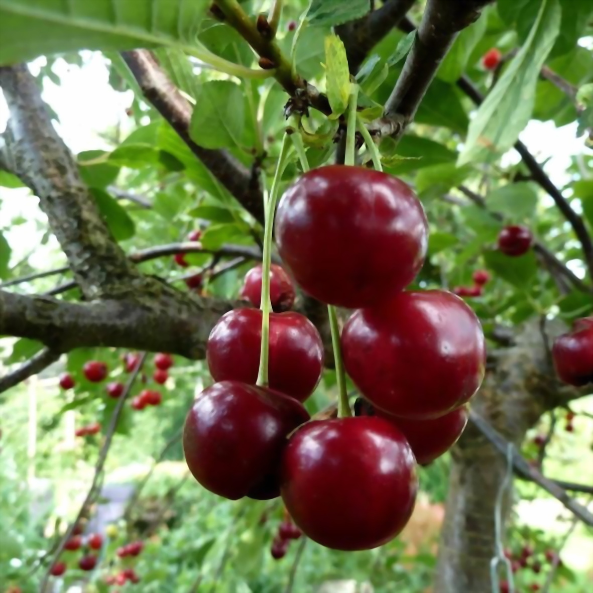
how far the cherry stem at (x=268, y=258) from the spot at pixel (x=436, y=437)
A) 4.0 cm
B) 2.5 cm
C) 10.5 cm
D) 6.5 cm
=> A) 4.0 cm
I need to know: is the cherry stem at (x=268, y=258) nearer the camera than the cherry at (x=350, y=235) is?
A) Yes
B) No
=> B) No
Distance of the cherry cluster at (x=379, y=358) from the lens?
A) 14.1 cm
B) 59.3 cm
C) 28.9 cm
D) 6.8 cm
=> A) 14.1 cm
